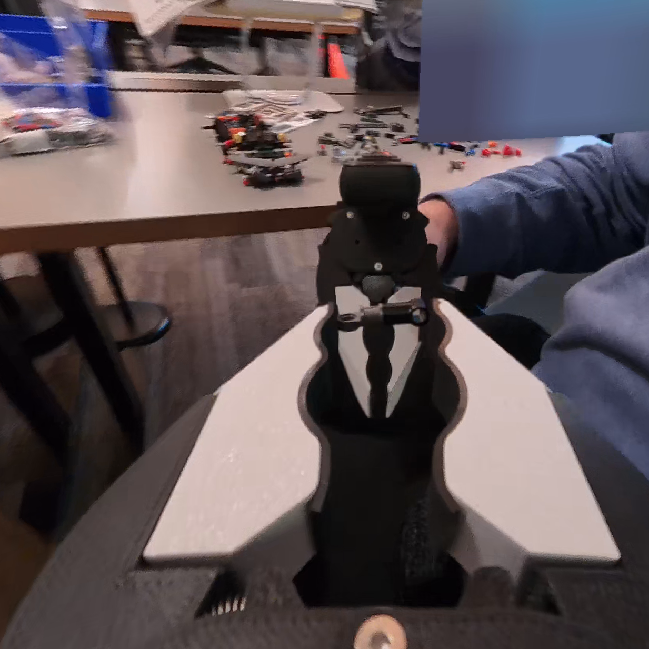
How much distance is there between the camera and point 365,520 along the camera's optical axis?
29.1 cm

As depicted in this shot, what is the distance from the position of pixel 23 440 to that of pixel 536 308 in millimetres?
1336

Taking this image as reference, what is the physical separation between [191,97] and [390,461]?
3.000ft

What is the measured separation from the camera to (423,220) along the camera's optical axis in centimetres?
31.1

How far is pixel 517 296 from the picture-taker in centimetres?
101.3

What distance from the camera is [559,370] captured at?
1.056 ft

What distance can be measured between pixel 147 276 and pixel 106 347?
2.603 feet

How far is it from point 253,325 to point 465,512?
4.977 ft

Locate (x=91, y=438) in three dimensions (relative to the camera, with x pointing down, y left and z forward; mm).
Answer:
(310, 606, 1211)

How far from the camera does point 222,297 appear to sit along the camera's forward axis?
1692 millimetres

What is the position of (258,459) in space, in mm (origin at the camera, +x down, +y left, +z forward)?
(25, 11, 78)

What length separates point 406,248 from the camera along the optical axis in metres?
0.311

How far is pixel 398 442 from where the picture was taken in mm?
330

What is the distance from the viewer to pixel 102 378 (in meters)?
1.098

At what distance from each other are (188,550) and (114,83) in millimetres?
1168

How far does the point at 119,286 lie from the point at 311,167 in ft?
3.280

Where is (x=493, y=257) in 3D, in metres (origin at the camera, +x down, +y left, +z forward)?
(-0.067, -0.172, 0.410)

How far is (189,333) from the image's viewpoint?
152.8 centimetres
